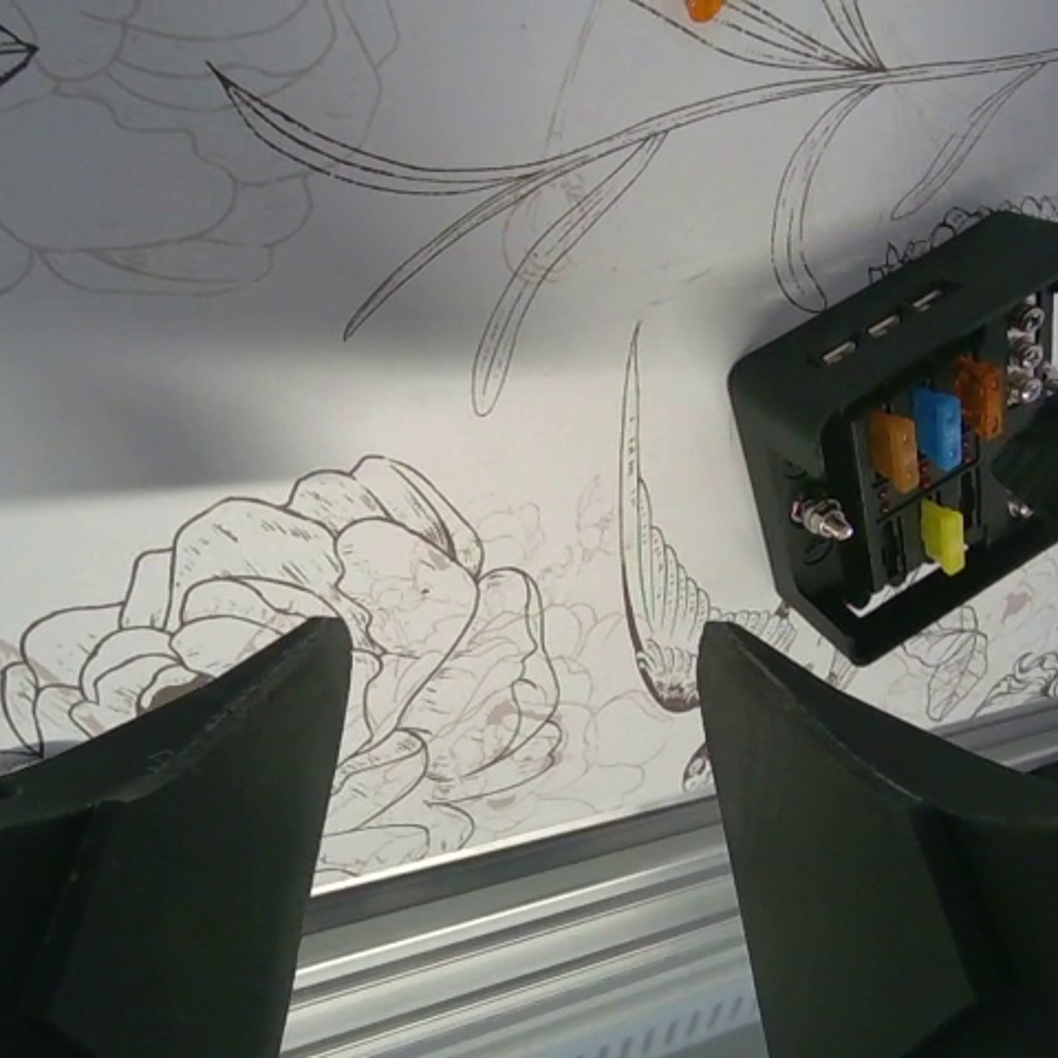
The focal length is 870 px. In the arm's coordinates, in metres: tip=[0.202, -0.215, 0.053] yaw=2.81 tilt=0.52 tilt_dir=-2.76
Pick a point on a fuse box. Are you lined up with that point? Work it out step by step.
Fuse box: pixel (873, 417)
Where the gripper would land: (411, 508)
Offset right in the picture: about 0.102 m
Offset up in the picture: about 0.014 m
Picture right, in the arm's axes = (cos(yaw), sin(yaw)) = (cos(2.81), sin(2.81)) = (-0.946, 0.326)
Picture up, in the arm's axes = (-sin(yaw), cos(yaw)) = (-0.326, -0.946)
Move = offset right * picture right + offset up * picture up = 0.102 * (-0.946, 0.326) + 0.014 * (-0.326, -0.946) = (-0.101, 0.020) m
New position = tip + move = (0.202, -0.215) + (-0.101, 0.020) = (0.101, -0.195) m
Distance to move = sqrt((-0.101)^2 + 0.020^2) = 0.103 m
Lined up (within 0.02 m)? 0.103 >= 0.02, so no
